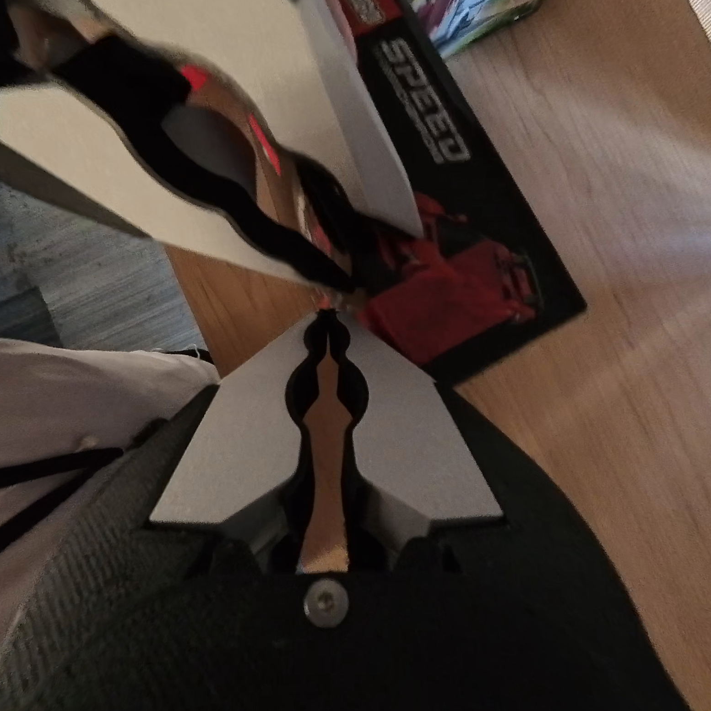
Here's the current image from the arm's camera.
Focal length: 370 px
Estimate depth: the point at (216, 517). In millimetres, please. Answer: ~64 millimetres
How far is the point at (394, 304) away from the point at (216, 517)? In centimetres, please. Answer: ~7.7 centimetres
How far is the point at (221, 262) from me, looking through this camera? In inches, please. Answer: ~14.7 inches
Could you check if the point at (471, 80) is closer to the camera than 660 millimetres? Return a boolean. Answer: true
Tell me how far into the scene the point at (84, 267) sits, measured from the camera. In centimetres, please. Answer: ~151.7 centimetres
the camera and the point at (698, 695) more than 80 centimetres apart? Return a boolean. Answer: false
